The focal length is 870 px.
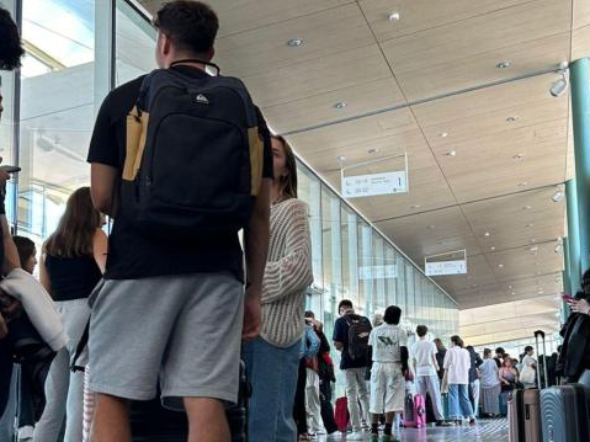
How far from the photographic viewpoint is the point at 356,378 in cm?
1071

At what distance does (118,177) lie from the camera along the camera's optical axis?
2010 mm

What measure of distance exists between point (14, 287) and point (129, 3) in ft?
22.9

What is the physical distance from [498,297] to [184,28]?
130ft

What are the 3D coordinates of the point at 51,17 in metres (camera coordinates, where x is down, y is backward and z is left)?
(-1.77, -7.57, 2.12)

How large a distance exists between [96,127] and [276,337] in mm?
1144

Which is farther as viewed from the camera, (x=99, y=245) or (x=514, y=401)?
(x=514, y=401)

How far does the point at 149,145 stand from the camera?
6.13 feet

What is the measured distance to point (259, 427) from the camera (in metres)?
2.82

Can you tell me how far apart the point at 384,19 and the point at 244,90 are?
7970 mm

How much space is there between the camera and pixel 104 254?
368 cm

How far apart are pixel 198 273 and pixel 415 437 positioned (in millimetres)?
8199

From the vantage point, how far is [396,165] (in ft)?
50.7

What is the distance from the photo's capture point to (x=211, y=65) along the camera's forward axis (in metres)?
2.16

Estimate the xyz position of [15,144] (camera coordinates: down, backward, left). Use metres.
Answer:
(-0.59, -6.66, 2.15)

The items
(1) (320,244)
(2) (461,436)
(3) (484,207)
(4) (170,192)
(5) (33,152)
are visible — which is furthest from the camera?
(3) (484,207)

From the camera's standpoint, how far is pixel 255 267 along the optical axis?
7.08ft

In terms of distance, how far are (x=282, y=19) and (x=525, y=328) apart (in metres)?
46.2

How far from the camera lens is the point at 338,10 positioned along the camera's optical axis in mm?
9329

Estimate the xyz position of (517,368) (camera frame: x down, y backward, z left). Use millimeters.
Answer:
(4406, -26166, -6643)

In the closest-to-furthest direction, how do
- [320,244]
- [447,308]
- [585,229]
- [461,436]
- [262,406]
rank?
1. [262,406]
2. [461,436]
3. [585,229]
4. [320,244]
5. [447,308]

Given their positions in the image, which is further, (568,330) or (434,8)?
(434,8)

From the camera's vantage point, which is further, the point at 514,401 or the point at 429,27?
the point at 429,27
